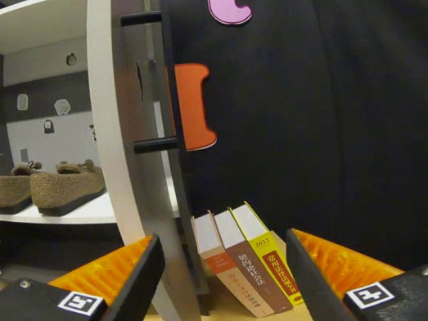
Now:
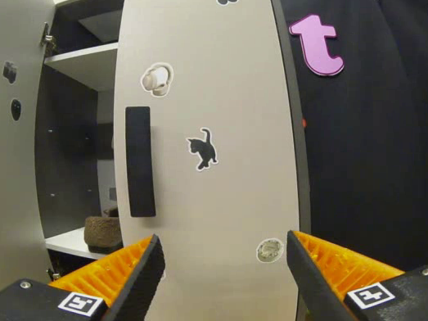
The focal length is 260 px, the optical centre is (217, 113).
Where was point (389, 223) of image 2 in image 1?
[304, 174]
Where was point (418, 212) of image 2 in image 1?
[335, 164]
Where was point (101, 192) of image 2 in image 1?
[14, 155]
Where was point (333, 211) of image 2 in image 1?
[241, 162]
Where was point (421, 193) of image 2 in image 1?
[337, 145]
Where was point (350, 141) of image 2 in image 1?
[254, 91]
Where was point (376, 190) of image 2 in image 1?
[286, 140]
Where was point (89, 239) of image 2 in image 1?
out of view
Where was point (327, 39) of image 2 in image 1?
out of view
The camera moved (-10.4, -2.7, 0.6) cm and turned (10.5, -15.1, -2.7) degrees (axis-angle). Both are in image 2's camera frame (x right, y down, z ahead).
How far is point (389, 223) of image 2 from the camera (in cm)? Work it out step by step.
Same point in image 1: (304, 174)
Lens distortion: too large to triangulate
Depth by eye ≈ 67.9 cm
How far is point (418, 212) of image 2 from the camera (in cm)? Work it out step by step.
Same point in image 1: (335, 164)
Lens distortion: too large to triangulate
Depth by eye ≈ 66.3 cm
